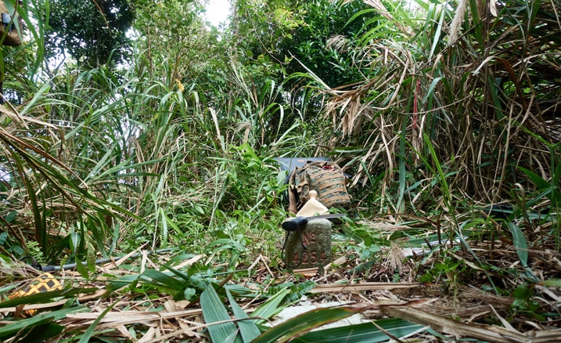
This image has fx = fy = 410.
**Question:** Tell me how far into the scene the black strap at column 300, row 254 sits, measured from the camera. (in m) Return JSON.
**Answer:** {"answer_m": 1.3}

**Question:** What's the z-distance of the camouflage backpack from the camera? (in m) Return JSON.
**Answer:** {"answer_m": 2.2}

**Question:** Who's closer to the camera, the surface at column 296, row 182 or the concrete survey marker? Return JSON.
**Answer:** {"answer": "concrete survey marker"}

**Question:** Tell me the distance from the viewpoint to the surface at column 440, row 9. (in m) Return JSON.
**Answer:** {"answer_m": 2.0}

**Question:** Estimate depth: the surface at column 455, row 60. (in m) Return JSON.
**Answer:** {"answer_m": 1.8}

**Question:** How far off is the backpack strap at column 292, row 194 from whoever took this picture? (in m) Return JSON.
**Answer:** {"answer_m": 2.3}

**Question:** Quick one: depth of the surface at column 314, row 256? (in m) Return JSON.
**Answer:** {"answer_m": 1.3}

